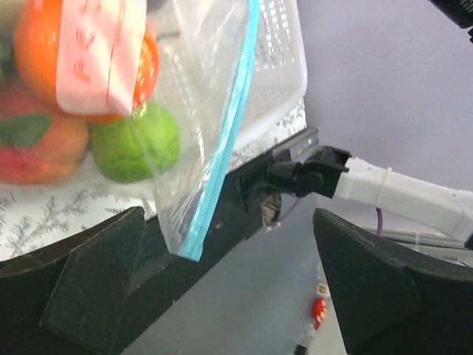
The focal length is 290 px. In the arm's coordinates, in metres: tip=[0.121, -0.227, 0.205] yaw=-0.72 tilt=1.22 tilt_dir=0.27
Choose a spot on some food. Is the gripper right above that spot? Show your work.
Food: pixel (123, 143)
Where the gripper would land: (52, 201)
Offset right in the picture ≈ -0.010 m (measured in the arm's xy plane; from this camera angle, the point appears right of the landing spot)
Offset up in the picture ≈ 0.042 m
Picture right, in the arm's axes = (cos(yaw), sin(yaw)) = (cos(-0.72), sin(-0.72)) = (0.752, -0.659)
Picture up, in the arm's axes = (-sin(yaw), cos(yaw)) = (0.659, 0.752)
Move = offset right × picture right + offset up × picture up = -0.010 × (0.752, -0.659) + 0.042 × (0.659, 0.752) = (0.020, 0.038) m
Goal = tip + move = (0.121, -0.227) + (0.020, 0.038) = (0.141, -0.189) m
Length of the move = √(0.020² + 0.038²) = 0.043 m
Lined up (within 0.02 m)? 0.043 ≥ 0.02, so no
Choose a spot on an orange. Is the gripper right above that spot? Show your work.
Orange: pixel (38, 26)
Where the gripper would land: (52, 201)
Offset right in the picture ≈ -0.064 m
Offset up in the picture ≈ 0.089 m
Picture right, in the arm's axes = (cos(yaw), sin(yaw)) = (cos(-0.72), sin(-0.72)) = (0.752, -0.659)
Picture up, in the arm's axes = (-sin(yaw), cos(yaw)) = (0.659, 0.752)
Move = offset right × picture right + offset up × picture up = -0.064 × (0.752, -0.659) + 0.089 × (0.659, 0.752) = (0.011, 0.109) m
Goal = tip + move = (0.121, -0.227) + (0.011, 0.109) = (0.132, -0.118) m
Length of the move = √(0.011² + 0.109²) = 0.110 m
Lined up (within 0.02 m)? 0.110 ≥ 0.02, so no
